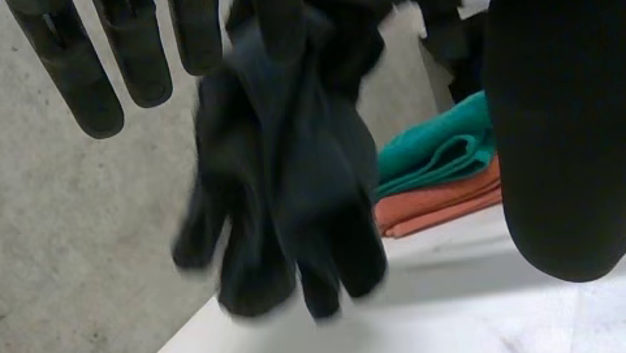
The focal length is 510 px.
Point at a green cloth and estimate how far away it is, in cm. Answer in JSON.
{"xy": [450, 147], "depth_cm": 58.9}
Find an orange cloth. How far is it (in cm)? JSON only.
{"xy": [408, 212], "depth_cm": 63.7}
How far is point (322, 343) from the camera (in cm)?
51.7
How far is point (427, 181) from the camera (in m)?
0.617
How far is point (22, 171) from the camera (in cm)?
63.9
